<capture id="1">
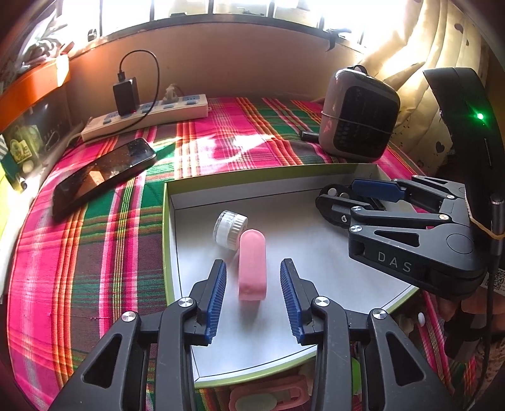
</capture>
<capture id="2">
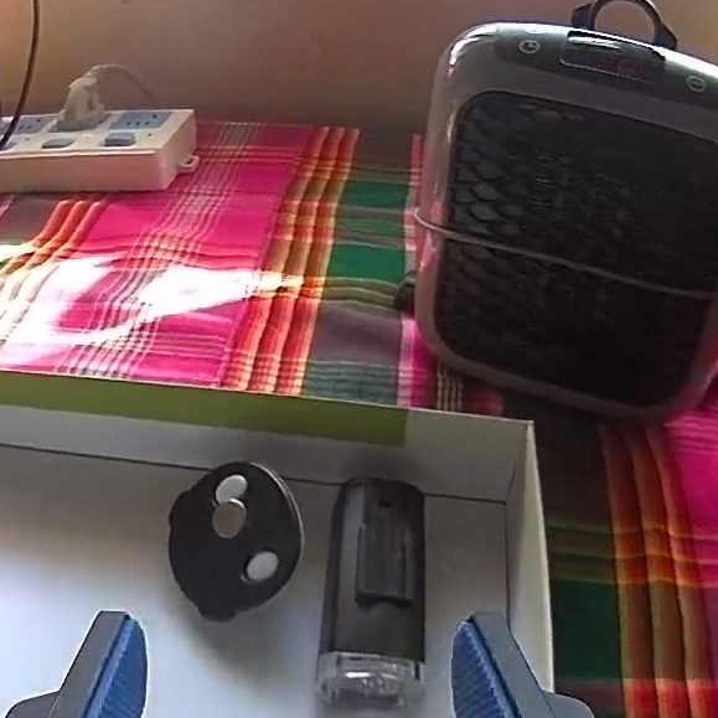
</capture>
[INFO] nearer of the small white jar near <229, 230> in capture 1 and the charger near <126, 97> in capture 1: The small white jar
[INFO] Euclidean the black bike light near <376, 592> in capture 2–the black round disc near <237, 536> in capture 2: 42 millimetres
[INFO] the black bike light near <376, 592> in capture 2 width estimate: 25 millimetres
